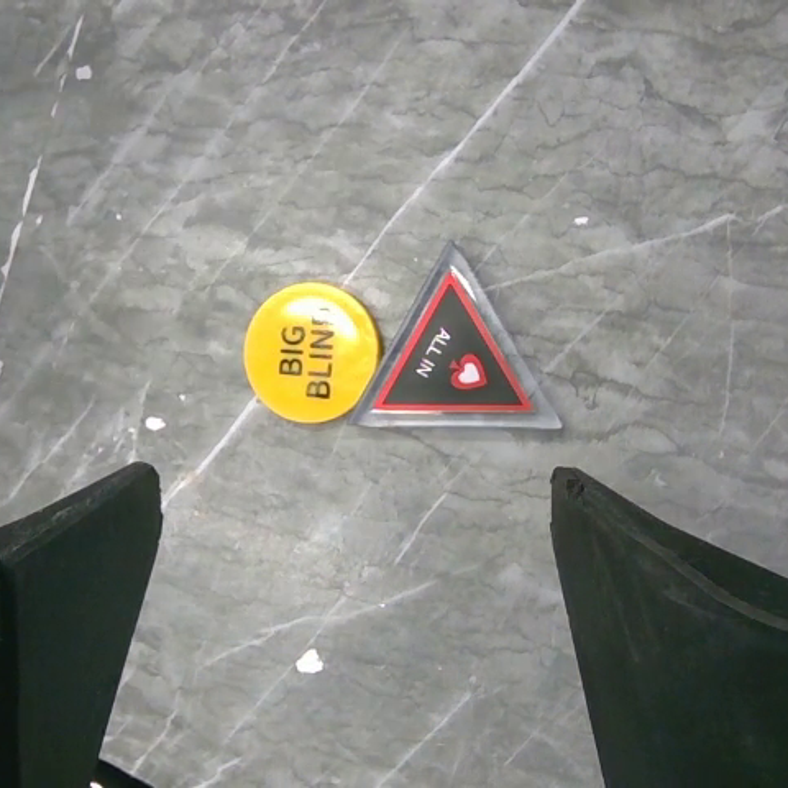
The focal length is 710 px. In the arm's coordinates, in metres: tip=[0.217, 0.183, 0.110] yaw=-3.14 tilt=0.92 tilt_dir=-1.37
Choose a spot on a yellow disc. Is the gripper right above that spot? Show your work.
Yellow disc: at (311, 335)
Going straight down, the gripper lands at: (440, 452)
Gap right in the picture ≈ -0.045 m
Gap up in the picture ≈ 0.041 m
Picture right, in the arm's axes = (cos(yaw), sin(yaw)) = (cos(-3.14), sin(-3.14)) = (-1.000, -0.002)
Picture up, in the arm's axes = (-sin(yaw), cos(yaw)) = (0.002, -1.000)
Move = gap right × picture right + gap up × picture up = -0.045 × (-1.000, -0.002) + 0.041 × (0.002, -1.000) = (0.045, -0.041) m
Target = tip + move = (0.217, 0.183) + (0.045, -0.041) = (0.262, 0.142) m
Length of the move = √(0.045² + (-0.041)²) = 0.061 m
Lined up (within 0.02 m)? 0.061 ≥ 0.02, so no
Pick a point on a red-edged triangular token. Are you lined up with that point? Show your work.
Red-edged triangular token: at (455, 381)
Going straight down, the gripper lands at: (440, 452)
Gap right in the picture ≈ 0.007 m
Gap up in the picture ≈ 0.024 m
Picture right, in the arm's axes = (cos(yaw), sin(yaw)) = (cos(-3.14), sin(-3.14)) = (-1.000, -0.002)
Picture up, in the arm's axes = (-sin(yaw), cos(yaw)) = (0.002, -1.000)
Move = gap right × picture right + gap up × picture up = 0.007 × (-1.000, -0.002) + 0.024 × (0.002, -1.000) = (-0.007, -0.024) m
Target = tip + move = (0.217, 0.183) + (-0.007, -0.024) = (0.210, 0.159) m
Length of the move = √((-0.007)² + (-0.024)²) = 0.025 m
Lined up (within 0.02 m)? 0.025 ≥ 0.02, so no
